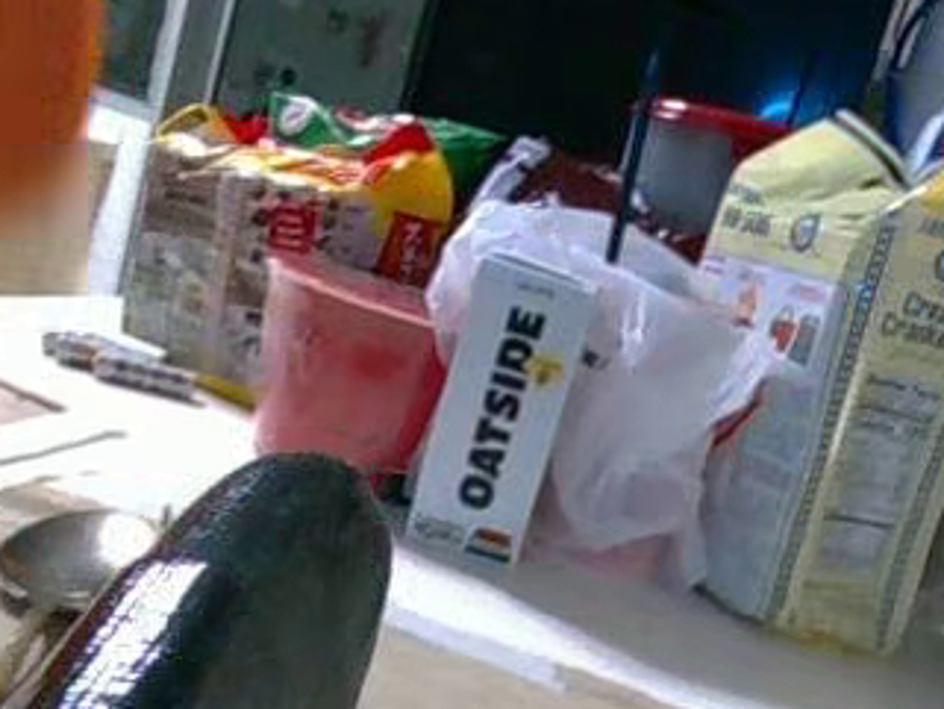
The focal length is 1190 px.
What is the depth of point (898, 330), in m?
0.458
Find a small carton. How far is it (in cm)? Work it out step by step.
Location: (524, 328)
Opposite edges: (461, 552), (542, 266)
Span in pixels = sqrt((542 - 461)^2 + (552 - 266)^2) = 297 px
Physical span ≈ 11.4 cm
Distance = focal length * physical span / span in pixels = 1190 * 11.4 / 297 = 45.7 cm
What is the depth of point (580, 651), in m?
0.396
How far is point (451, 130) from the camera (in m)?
0.664
